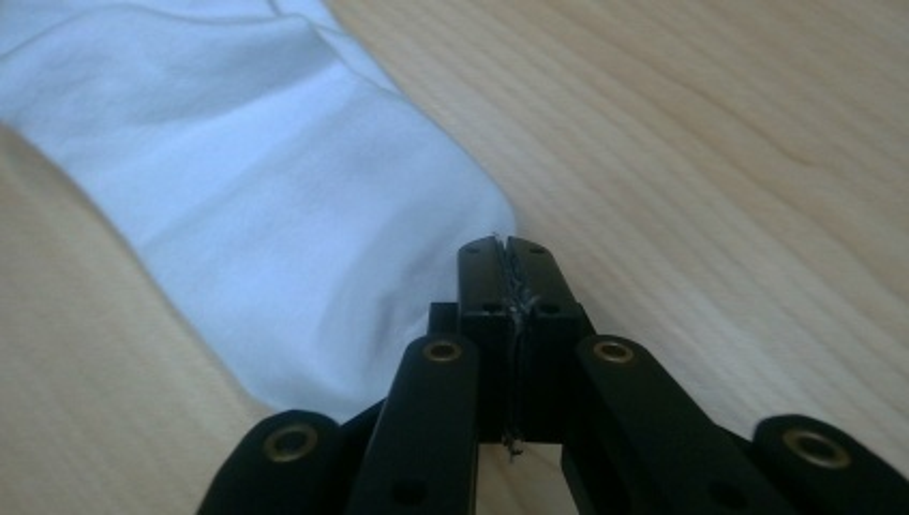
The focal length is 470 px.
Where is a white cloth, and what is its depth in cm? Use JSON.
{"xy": [292, 198], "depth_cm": 12.0}
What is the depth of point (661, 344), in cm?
13.1
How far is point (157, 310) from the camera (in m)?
0.13
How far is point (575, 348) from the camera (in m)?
0.07
